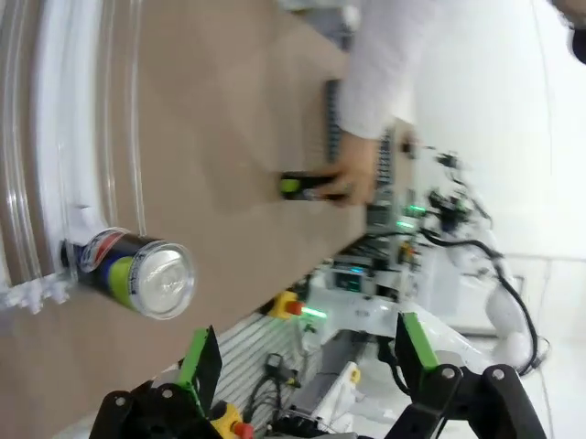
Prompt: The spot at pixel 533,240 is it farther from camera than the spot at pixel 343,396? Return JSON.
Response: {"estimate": true}

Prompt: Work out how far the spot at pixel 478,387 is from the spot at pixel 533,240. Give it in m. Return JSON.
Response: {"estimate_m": 4.163}

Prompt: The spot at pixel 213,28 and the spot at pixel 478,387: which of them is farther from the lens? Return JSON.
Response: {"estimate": "spot at pixel 213,28"}

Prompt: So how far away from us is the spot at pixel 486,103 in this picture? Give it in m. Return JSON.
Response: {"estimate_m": 3.256}

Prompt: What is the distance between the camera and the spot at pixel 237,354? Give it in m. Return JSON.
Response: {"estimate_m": 0.768}

